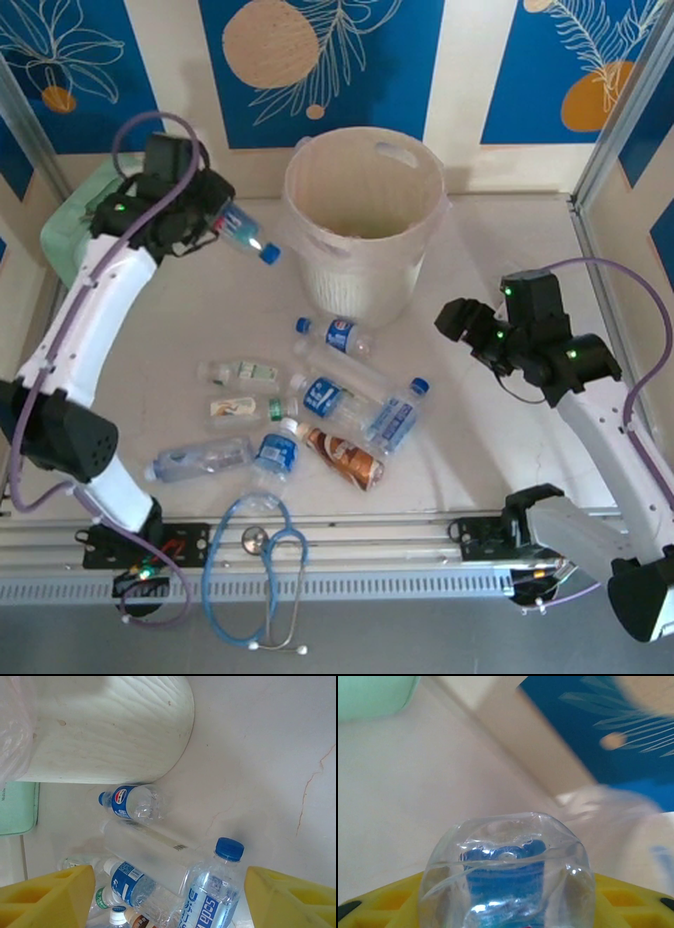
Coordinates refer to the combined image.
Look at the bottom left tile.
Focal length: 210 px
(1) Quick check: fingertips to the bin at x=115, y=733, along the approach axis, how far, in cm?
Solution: approximately 15.5cm
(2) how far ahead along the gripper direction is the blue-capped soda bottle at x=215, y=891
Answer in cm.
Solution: approximately 10.1cm
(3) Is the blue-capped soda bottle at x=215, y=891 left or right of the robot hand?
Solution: right
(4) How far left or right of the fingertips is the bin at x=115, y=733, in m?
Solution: 0.056m left
